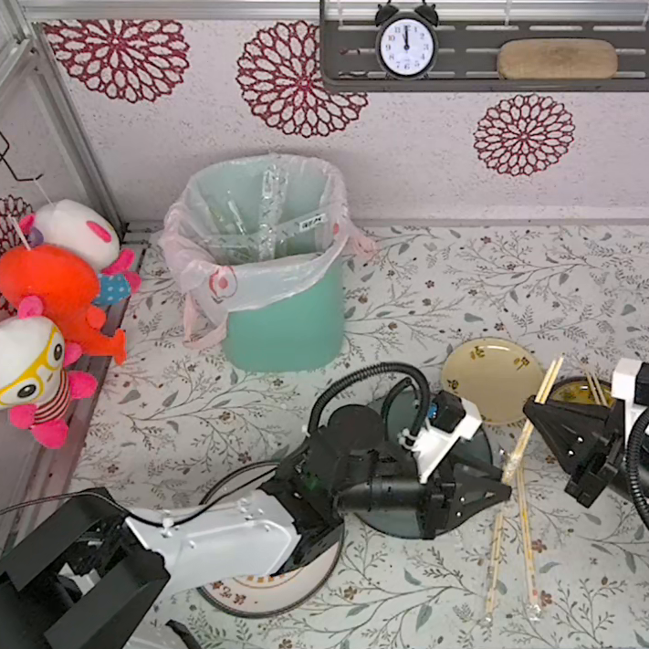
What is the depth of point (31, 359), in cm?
81.7
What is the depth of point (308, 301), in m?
0.840
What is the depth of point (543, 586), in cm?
84.0
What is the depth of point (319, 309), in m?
0.841
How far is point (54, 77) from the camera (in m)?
1.019
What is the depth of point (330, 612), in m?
0.824
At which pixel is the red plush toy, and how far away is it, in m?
(65, 283), 0.924 m
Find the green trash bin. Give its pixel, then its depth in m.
(261, 237), 0.923 m
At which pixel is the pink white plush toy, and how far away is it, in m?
(67, 225), 0.956 m
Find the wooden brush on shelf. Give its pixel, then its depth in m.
(517, 59), 0.925 m
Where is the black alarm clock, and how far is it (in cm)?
(406, 46), 91.5 cm
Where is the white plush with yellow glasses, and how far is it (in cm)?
(23, 367), 81.1 cm
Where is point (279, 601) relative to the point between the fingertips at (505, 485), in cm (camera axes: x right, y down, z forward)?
-26.2, 15.9, 6.4
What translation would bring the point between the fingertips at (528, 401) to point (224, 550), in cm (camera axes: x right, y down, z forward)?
-26.9, 9.6, -14.7
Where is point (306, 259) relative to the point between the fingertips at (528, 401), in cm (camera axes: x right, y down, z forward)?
-24.8, -15.0, 14.5
